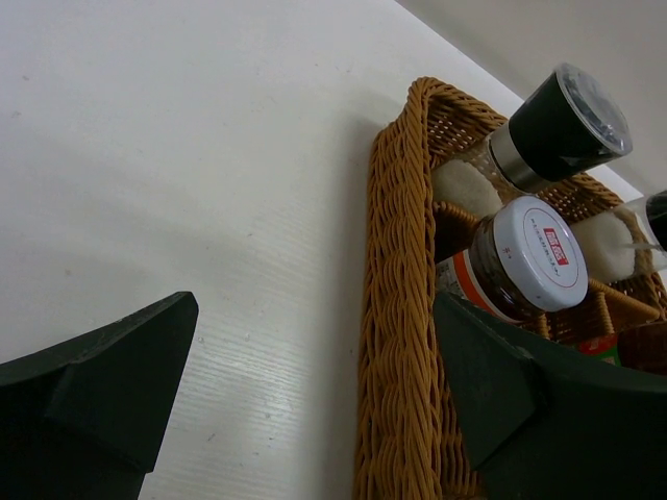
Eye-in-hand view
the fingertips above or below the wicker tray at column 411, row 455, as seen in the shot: Above.
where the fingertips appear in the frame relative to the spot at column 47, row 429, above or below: Above.
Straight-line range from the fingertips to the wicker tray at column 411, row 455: 8 cm.
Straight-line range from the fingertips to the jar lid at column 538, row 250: 12 cm.
